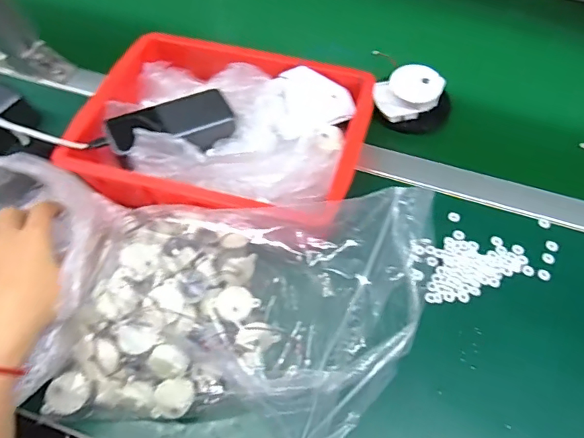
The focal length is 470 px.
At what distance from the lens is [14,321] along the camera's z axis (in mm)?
396

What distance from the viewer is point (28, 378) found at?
0.442 meters

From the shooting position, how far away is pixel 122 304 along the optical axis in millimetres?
413

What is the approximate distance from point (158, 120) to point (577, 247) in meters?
0.475

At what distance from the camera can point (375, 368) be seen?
0.406 meters

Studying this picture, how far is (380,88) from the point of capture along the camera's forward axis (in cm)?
57.0

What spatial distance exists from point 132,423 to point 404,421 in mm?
241

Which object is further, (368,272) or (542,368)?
(542,368)

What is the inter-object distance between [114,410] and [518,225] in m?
0.439

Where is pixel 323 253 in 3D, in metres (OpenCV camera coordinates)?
(0.026, 0.026, 0.369)

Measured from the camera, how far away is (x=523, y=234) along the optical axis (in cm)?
49.6

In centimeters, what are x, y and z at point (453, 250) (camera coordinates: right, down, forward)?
(17.5, 3.3, 49.4)

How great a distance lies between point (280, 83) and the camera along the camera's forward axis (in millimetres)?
536

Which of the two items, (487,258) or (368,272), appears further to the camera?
(487,258)

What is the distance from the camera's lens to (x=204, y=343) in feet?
1.411

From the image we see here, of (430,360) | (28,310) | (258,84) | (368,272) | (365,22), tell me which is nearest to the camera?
(368,272)

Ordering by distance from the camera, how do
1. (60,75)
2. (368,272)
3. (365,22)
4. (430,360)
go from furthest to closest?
(365,22) > (60,75) > (430,360) > (368,272)

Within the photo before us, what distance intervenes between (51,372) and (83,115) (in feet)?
0.827

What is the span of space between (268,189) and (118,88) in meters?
0.219

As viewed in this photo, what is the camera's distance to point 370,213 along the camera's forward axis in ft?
1.300

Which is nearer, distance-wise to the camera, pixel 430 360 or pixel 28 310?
pixel 28 310

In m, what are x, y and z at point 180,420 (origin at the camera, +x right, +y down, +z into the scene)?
(-0.095, 0.176, 0.447)

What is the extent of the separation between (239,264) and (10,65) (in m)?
0.441
